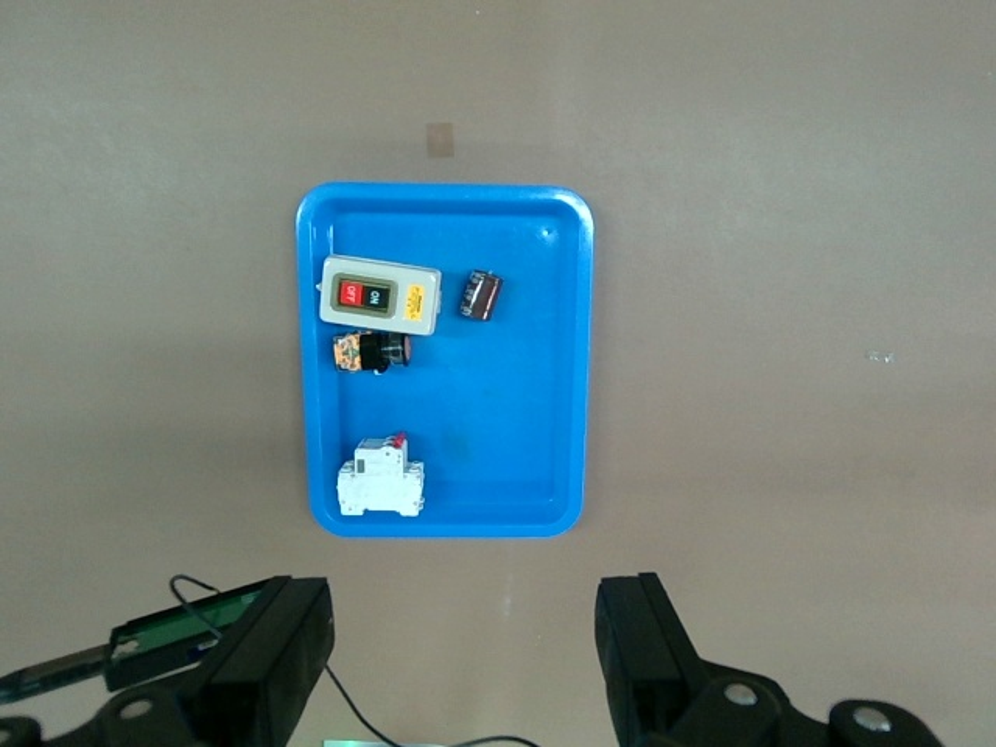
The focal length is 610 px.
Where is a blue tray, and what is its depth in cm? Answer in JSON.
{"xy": [489, 400], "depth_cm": 59.4}
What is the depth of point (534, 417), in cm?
59.9
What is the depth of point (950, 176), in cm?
56.4
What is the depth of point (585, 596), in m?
0.641
